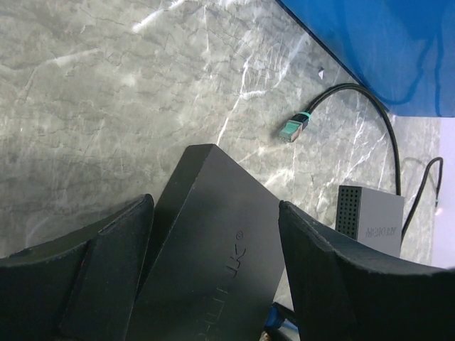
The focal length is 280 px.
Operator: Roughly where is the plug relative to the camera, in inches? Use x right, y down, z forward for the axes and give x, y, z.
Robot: (2.2, -1.5, 8.7)
